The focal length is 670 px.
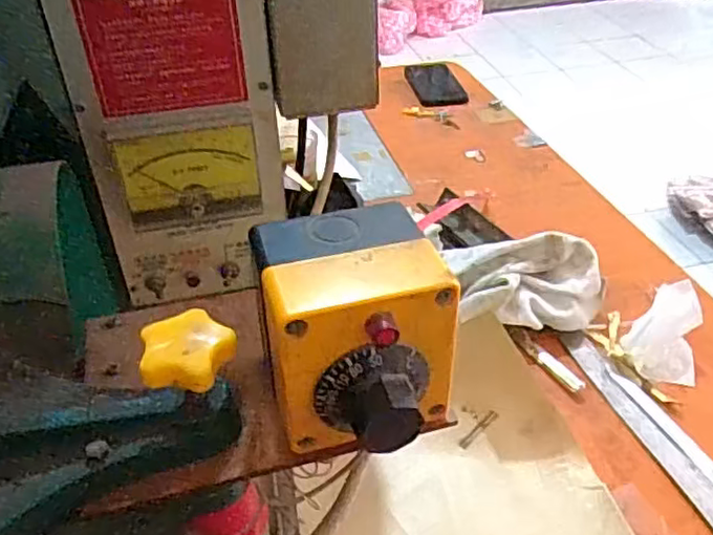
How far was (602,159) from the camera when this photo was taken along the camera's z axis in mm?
2432

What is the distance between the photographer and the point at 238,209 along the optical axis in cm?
50.5

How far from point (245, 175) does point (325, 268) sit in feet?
0.83

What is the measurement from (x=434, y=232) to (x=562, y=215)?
219mm

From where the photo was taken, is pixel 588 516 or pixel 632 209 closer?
pixel 588 516

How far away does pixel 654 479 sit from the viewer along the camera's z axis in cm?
49.7

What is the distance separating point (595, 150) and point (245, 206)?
2.25 metres

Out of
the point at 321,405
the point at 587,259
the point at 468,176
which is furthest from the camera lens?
the point at 468,176

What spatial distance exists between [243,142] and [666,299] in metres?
0.38

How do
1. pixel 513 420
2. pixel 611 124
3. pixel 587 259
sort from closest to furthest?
1. pixel 513 420
2. pixel 587 259
3. pixel 611 124

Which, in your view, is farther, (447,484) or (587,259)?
(587,259)

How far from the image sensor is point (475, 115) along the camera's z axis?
1.01 meters

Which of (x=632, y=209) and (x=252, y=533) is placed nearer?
(x=252, y=533)

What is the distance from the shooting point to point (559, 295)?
23.91 inches

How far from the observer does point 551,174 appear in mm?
868

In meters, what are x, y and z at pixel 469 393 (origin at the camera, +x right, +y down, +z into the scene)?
(0.089, 0.100, 0.526)

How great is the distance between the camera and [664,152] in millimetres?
2468

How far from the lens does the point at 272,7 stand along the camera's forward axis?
434mm

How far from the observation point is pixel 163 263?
52.5 cm

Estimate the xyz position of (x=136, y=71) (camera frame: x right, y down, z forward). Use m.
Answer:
(-0.143, -0.127, 0.433)

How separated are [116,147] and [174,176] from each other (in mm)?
44

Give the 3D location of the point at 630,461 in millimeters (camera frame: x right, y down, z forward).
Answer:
(210, 148, 510)

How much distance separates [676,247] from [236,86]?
1.93 metres
